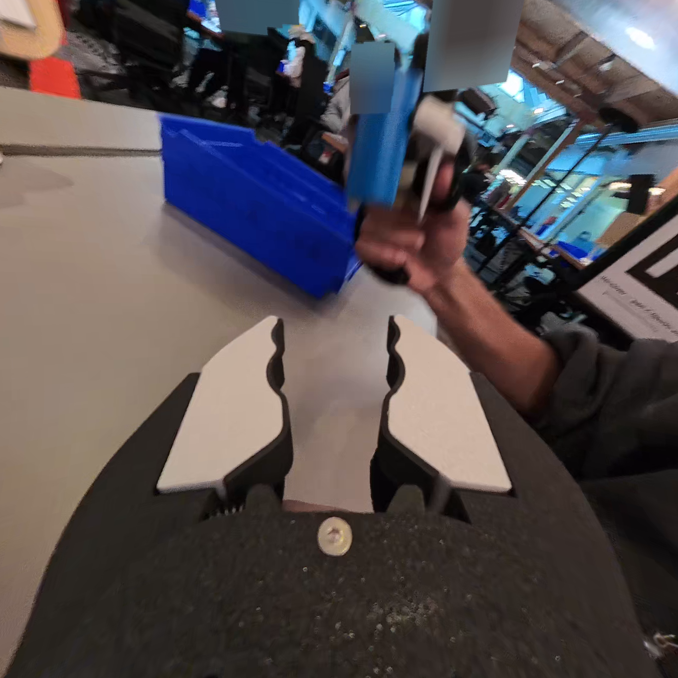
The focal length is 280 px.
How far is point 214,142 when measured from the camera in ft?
1.435

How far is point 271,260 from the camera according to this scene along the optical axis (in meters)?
0.403

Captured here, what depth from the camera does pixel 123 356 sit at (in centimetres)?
22.5

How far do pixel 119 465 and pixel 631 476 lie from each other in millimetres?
407

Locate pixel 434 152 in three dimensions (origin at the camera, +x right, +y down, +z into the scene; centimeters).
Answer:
(5.7, -11.1, 16.9)

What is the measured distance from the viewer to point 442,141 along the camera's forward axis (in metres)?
0.163

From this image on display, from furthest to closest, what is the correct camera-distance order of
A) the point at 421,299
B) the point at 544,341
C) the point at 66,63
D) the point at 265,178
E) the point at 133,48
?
the point at 133,48, the point at 66,63, the point at 421,299, the point at 265,178, the point at 544,341

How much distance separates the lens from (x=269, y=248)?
15.40 inches

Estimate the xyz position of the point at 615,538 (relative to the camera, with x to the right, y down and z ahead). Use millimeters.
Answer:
(254, 183, 262)

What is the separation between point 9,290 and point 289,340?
8.94 inches

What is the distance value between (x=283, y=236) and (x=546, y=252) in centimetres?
319.4

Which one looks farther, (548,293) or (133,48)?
(548,293)

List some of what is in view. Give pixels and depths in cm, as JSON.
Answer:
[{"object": "blue bin", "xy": [253, 205], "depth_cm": 36.1}, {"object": "grey bench", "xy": [91, 275], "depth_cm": 26.2}]

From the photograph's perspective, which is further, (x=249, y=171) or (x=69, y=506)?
(x=249, y=171)

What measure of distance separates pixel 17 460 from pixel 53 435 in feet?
0.058

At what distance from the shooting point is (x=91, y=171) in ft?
1.224

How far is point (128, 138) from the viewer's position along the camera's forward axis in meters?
0.486

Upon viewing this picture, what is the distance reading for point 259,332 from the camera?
11.1 cm
